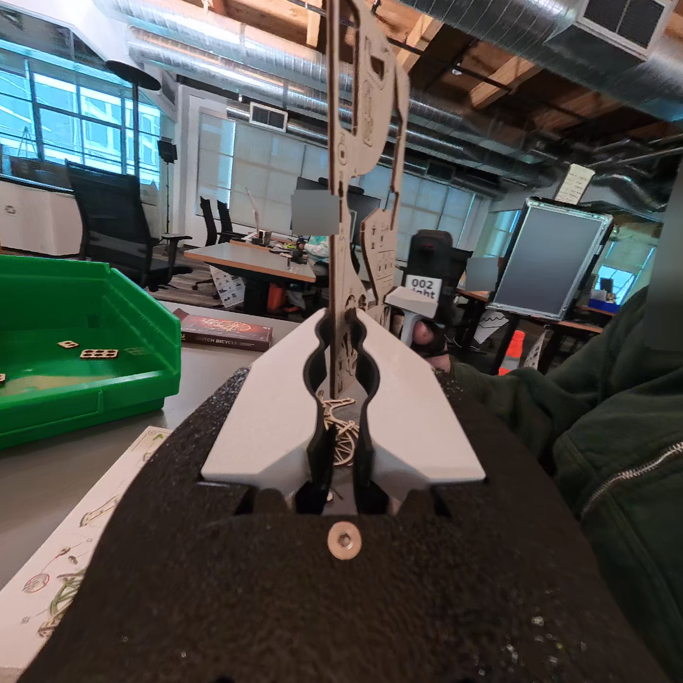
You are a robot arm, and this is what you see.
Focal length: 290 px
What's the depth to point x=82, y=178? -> In this image, the depth of point x=82, y=178 is roughly 1632 mm.
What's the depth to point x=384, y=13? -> In this image, the depth of point x=384, y=13 is roughly 3346 mm.
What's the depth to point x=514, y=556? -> In this image, the depth of point x=514, y=556 is roughly 48 mm.
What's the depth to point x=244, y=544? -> In this image, the depth of point x=244, y=544 is roughly 49 mm.
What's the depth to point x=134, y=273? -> In this image, the depth of point x=134, y=273 is roughly 1860 mm.
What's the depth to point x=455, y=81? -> In this image, the depth of point x=455, y=81 is roughly 4220 mm.
